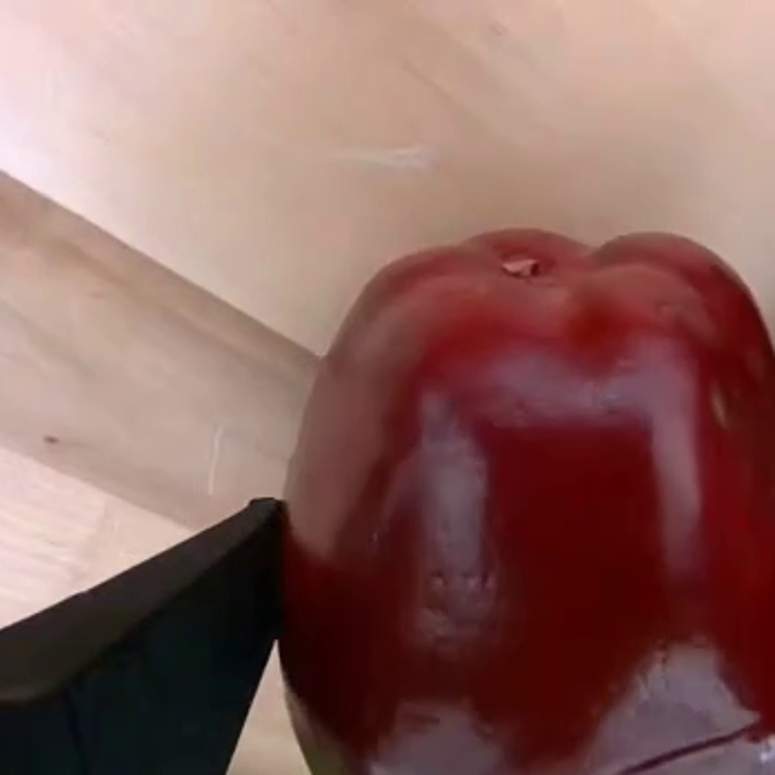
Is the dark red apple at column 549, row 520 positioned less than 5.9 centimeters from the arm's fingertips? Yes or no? Yes.
